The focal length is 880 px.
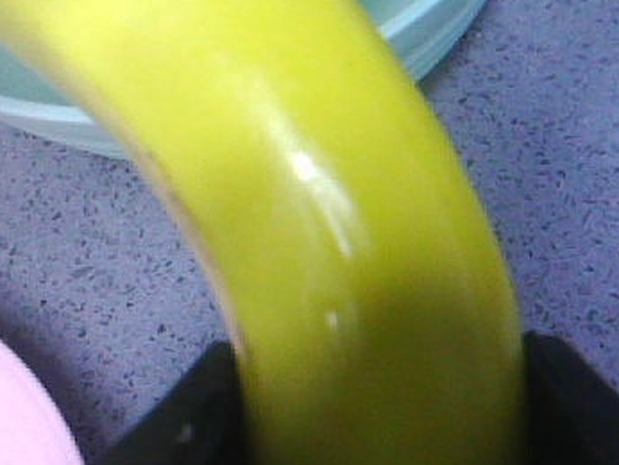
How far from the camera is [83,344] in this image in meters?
0.269

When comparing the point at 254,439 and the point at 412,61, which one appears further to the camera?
the point at 412,61

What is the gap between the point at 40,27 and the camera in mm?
100

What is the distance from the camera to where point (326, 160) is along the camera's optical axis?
0.320 feet

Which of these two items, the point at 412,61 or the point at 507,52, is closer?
the point at 412,61

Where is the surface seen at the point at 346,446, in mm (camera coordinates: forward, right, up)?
(98, 4, -23)

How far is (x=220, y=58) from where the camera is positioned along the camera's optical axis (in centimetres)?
9.7

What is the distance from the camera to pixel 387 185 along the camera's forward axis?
99 millimetres

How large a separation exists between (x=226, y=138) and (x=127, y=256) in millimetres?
185

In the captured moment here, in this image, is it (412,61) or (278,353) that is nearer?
(278,353)

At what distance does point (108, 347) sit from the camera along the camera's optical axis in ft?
0.877

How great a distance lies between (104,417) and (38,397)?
0.026m

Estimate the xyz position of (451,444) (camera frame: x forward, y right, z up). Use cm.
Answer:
(9.9, 1.6, -2.4)

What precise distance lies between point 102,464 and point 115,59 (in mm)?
43

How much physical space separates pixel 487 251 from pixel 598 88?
0.185 meters

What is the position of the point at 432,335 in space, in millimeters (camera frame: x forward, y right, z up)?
(98, 14, -12)

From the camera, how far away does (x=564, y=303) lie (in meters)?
0.248

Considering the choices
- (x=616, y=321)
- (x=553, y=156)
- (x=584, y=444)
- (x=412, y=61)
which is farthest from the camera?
(x=553, y=156)

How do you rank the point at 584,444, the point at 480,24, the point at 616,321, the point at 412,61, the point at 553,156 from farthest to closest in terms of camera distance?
the point at 480,24
the point at 553,156
the point at 616,321
the point at 412,61
the point at 584,444

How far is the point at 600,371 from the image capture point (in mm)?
240

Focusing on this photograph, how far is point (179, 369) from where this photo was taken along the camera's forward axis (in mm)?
261

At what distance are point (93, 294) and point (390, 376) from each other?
0.191 metres

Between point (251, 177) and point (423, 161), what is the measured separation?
20mm
